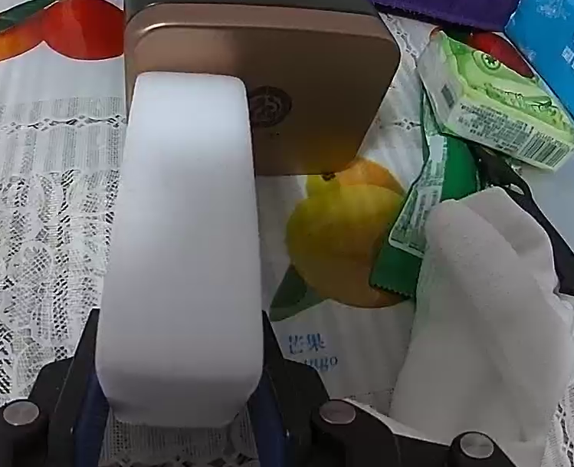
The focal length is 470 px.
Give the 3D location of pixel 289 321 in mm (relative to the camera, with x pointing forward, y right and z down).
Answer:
(139, 1, 26)

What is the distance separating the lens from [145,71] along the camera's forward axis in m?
0.12

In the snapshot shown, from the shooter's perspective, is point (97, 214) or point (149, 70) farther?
point (97, 214)

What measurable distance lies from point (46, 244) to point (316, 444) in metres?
0.10

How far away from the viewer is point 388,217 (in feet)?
0.56

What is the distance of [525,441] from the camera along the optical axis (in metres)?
0.11

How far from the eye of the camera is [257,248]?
0.09 meters

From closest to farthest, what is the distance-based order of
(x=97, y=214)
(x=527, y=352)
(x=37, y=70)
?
(x=527, y=352), (x=97, y=214), (x=37, y=70)

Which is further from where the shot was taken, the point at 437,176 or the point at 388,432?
the point at 437,176

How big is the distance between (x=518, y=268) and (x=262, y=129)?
0.286ft

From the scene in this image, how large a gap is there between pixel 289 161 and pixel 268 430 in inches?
3.99

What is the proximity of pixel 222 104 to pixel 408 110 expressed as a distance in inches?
4.73

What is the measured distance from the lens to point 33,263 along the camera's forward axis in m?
0.13

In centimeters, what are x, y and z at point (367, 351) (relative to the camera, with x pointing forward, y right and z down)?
(14.0, 2.6, 3.6)

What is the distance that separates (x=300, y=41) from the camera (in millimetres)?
121

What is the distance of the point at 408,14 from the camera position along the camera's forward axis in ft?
0.84

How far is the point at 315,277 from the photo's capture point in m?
0.15

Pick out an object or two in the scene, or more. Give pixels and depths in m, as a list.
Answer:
- white rectangular foam block [185, 239]: 0.089 m
